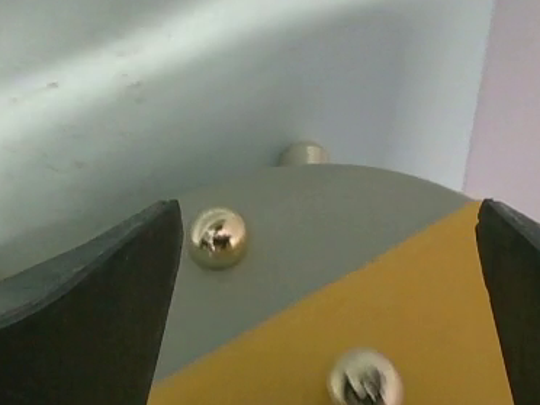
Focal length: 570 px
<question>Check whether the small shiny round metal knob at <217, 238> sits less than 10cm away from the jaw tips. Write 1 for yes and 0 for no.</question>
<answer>1</answer>
